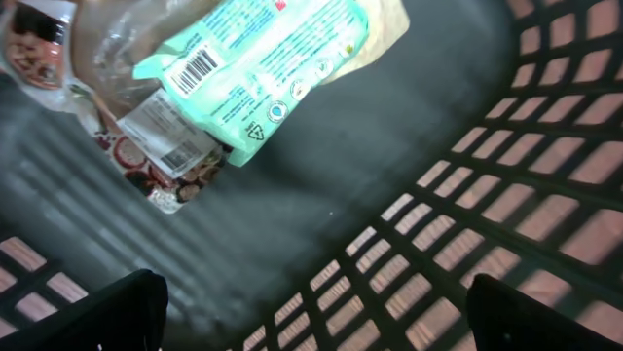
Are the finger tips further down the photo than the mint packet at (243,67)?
Yep.
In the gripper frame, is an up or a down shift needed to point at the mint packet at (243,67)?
Shift up.
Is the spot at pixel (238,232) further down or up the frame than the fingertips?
The spot at pixel (238,232) is further up in the frame.
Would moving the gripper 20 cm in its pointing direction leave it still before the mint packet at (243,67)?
Nope
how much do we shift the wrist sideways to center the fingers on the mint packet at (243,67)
37 mm left or so.
